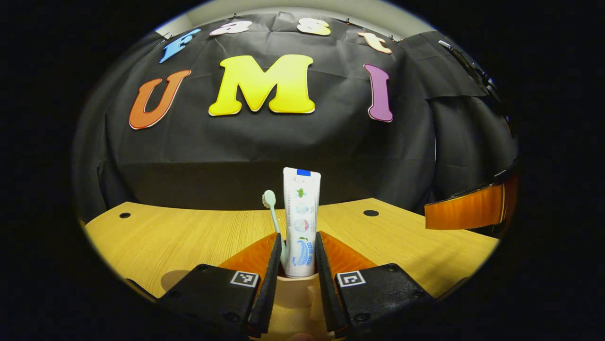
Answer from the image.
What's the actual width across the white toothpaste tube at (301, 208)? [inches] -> 1.0 in
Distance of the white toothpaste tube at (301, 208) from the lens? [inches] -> 4.9 in
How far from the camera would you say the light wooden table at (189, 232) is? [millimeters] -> 250 mm
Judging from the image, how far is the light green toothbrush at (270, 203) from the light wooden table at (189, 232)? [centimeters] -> 24.9 cm
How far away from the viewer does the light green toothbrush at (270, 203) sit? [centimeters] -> 18.2 cm
